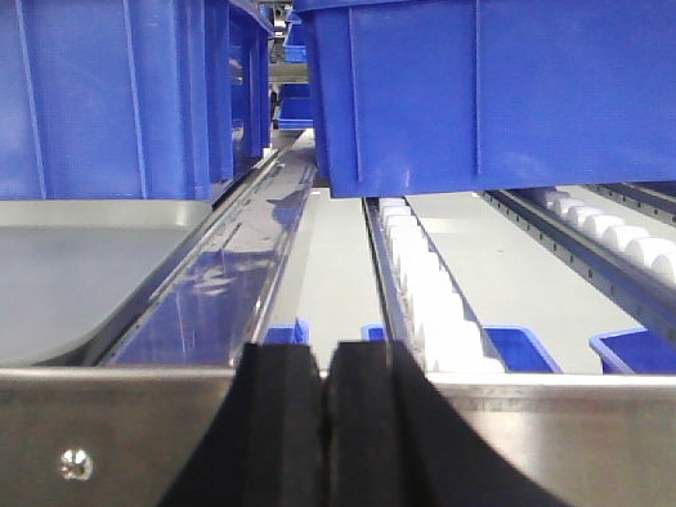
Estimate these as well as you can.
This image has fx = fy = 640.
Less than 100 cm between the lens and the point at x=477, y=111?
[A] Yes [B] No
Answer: A
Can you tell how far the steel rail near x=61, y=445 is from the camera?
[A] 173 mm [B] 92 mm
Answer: A
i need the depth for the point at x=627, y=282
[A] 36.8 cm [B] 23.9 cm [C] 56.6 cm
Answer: A
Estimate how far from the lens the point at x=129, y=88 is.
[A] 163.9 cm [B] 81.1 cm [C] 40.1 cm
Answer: C
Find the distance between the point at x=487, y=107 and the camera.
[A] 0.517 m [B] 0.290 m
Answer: A
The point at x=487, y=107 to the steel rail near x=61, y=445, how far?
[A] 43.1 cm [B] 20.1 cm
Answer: A
